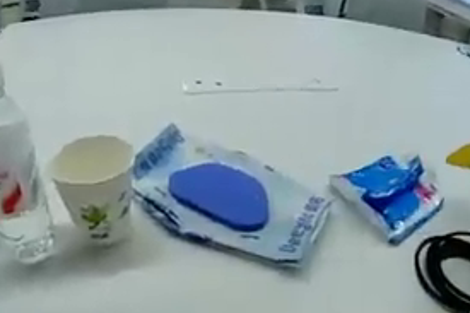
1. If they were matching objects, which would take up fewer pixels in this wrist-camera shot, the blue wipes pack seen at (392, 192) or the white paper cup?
the blue wipes pack
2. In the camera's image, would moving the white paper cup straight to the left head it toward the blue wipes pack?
no
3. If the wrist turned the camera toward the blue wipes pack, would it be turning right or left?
right
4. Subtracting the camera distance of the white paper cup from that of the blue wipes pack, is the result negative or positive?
positive
